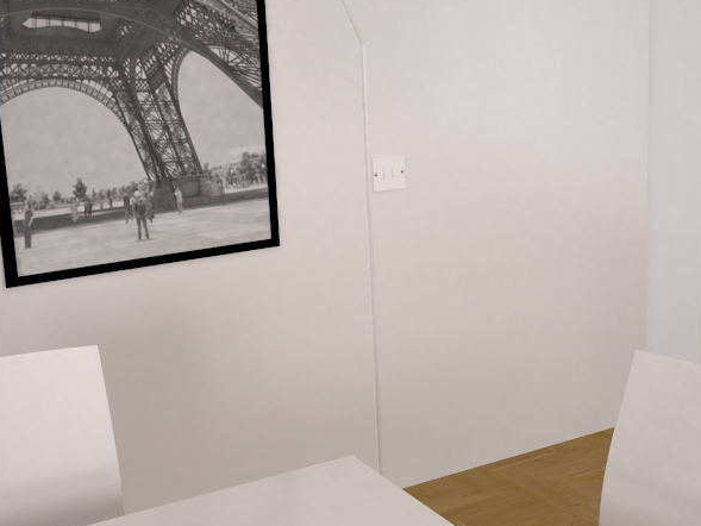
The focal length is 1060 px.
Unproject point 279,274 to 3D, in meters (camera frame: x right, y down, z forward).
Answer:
(-0.21, 0.03, 3.14)

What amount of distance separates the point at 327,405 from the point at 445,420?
462mm

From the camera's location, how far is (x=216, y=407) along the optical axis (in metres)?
3.12

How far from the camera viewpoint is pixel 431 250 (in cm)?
339

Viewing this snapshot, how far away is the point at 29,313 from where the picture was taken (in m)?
2.81

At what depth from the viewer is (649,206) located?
13.3 ft

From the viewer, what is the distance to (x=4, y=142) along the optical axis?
105 inches

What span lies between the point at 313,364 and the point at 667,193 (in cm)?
168

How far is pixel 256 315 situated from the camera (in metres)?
3.13

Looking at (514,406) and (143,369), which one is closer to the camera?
(143,369)

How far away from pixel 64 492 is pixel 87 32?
128 centimetres

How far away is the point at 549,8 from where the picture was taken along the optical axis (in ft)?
11.3

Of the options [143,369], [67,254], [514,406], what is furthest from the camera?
[514,406]

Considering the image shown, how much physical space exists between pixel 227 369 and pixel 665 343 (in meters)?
1.96

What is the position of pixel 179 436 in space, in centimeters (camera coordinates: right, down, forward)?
(-50, 50, 308)

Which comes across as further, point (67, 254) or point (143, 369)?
point (143, 369)

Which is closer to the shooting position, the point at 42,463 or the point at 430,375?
the point at 42,463

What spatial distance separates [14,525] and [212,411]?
118 cm

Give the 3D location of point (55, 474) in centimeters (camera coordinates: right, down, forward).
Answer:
(-55, 39, 198)

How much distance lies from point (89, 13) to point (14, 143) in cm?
39

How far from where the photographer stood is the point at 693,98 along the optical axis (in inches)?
160

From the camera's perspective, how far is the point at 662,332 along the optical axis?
4.20m

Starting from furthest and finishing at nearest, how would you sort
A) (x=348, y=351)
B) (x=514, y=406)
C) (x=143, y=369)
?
(x=514, y=406), (x=348, y=351), (x=143, y=369)
